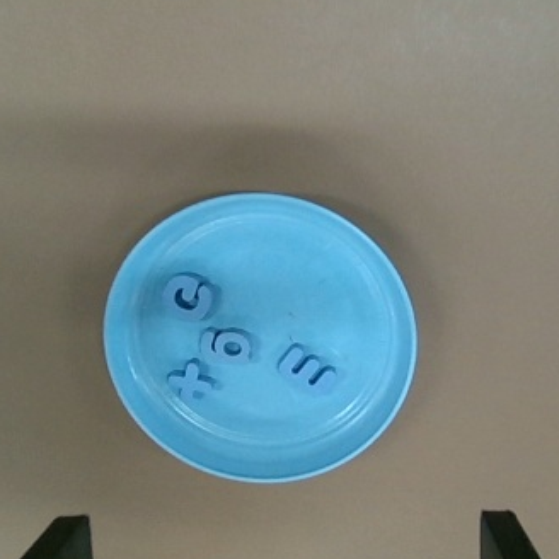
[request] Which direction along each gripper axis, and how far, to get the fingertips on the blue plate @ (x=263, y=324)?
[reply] The move is 3 centimeters left, 0 centimeters up and 27 centimeters forward.
